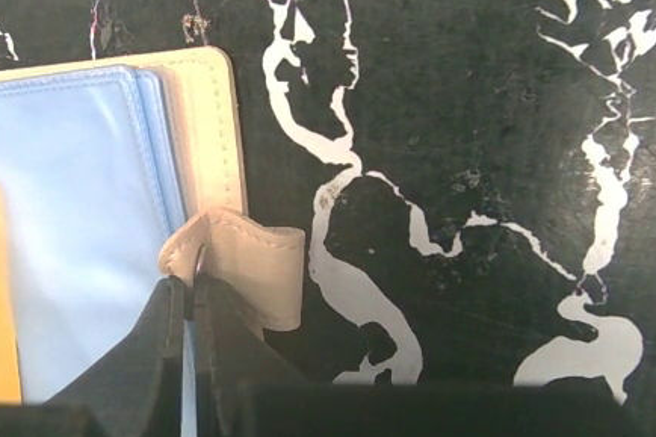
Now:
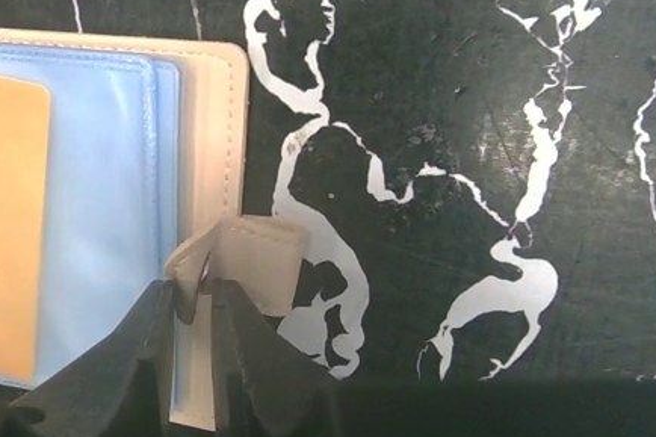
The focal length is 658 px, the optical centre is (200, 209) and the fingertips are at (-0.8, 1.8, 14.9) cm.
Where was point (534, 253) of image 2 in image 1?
[610, 310]
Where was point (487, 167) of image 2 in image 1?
[544, 213]
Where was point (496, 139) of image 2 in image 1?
[552, 183]
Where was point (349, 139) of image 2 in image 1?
[386, 189]
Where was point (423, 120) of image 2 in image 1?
[466, 165]
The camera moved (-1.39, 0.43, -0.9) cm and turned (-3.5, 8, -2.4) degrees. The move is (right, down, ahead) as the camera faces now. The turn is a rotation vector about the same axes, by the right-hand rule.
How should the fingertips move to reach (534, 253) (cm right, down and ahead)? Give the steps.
Match in image 1: (610, 310)
Lens distortion: small
Corrected for the turn = (610, 310) rotated by (3.5, -8, 2.4) degrees = (486, 277)
Disparity in x = 486 - 534 = -48 px
Pixels from centre = 486 - 200 = 286 px
Depth = (focal length * move right - pixels from centre * move ahead) / disparity = (658 * (-1.39) - 286 * (-0.9)) / (-48) = (-914.62 - (-257.4)) / (-48) = -657.22 / (-48) = 13.7 cm
Right of the camera = (x - centre x) * depth / focal length = (534 - 200) * 13.7 / 658 = 7.0 cm
Down from the camera = (y - centre y) * depth / focal length = (253 - 209) * 13.7 / 658 = 0.9 cm
From the fingertips = (right, down, depth) - fingertips = (7.0, 0.9, 13.7) - (-0.8, 1.8, 14.9) = (7.8, -0.9, -1.2) cm
If I closed now, would that point be between the fingertips? no
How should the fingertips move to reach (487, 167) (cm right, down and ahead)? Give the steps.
Match in image 1: (544, 213)
Lens distortion: small
Corrected for the turn = (544, 213) rotated by (3.5, -8, 2.4) degrees = (435, 185)
Disparity in x = 435 - 487 = -52 px
Pixels from centre = 435 - 200 = 235 px
Depth = (focal length * move right - pixels from centre * move ahead) / disparity = (658 * (-1.39) - 235 * (-0.9)) / (-52) = (-914.62 - (-211.5)) / (-52) = -703.12 / (-52) = 13.5 cm
Right of the camera = (x - centre x) * depth / focal length = (487 - 200) * 13.5 / 658 = 5.9 cm
Down from the camera = (y - centre y) * depth / focal length = (167 - 209) * 13.5 / 658 = -0.9 cm
From the fingertips = (right, down, depth) - fingertips = (5.9, -0.9, 13.5) - (-0.8, 1.8, 14.9) = (6.7, -2.7, -1.4) cm
If I closed now, would that point be between the fingertips? no
